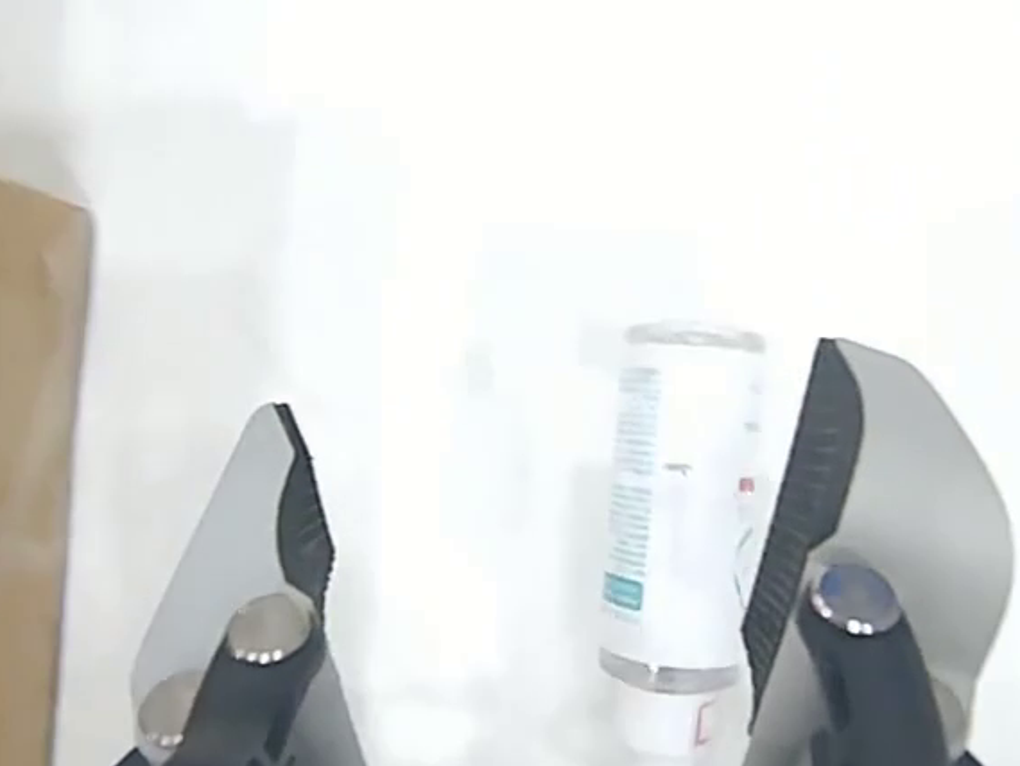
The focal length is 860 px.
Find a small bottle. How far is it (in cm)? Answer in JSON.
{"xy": [674, 531], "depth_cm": 21.9}
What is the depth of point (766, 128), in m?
0.26
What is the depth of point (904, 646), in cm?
8.1
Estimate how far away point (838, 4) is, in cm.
25.4
